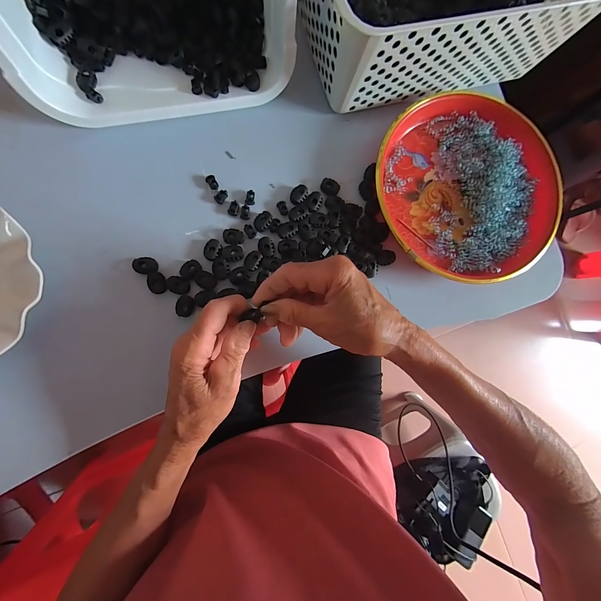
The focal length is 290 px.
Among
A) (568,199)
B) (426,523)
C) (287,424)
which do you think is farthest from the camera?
(568,199)

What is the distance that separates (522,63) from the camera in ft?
1.119

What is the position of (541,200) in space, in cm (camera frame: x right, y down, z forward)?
(29.2, -12.1, 34.7)

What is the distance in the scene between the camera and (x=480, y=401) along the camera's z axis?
0.233 m

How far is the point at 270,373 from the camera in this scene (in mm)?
780

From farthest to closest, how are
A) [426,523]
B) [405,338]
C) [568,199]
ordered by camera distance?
[568,199], [426,523], [405,338]

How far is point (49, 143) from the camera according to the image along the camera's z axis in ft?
0.910

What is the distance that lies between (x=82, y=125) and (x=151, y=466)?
323 millimetres

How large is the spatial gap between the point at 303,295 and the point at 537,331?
1739 mm

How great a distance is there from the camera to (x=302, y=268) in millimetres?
229

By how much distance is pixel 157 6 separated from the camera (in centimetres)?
28.8

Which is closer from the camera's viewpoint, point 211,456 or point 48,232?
point 48,232

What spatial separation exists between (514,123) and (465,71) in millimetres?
87

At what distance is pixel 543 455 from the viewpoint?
9.26 inches

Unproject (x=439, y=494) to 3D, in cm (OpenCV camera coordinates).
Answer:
(31.5, 44.1, 64.9)

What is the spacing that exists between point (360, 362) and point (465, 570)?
0.631m

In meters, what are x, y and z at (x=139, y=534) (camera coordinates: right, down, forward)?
(-0.139, 0.201, 0.246)

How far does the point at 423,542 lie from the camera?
66.4 cm

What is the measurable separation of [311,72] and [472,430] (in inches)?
16.39

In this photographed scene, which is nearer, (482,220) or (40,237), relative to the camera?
(40,237)

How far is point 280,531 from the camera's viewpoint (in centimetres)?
25.0

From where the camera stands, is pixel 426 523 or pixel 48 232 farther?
pixel 426 523

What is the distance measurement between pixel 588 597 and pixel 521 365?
65.69 inches
